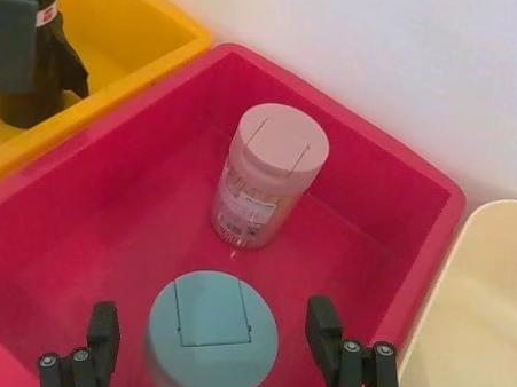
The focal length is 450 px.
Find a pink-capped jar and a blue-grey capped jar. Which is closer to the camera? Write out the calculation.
Pink-capped jar: at (268, 174), depth: about 22.7 cm
Blue-grey capped jar: at (209, 336), depth: about 16.3 cm
Compare the depths: 16.3 < 22.7
Closer to the camera: blue-grey capped jar
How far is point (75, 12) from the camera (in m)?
0.350
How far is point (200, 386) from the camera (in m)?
0.154
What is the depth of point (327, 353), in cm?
15.2
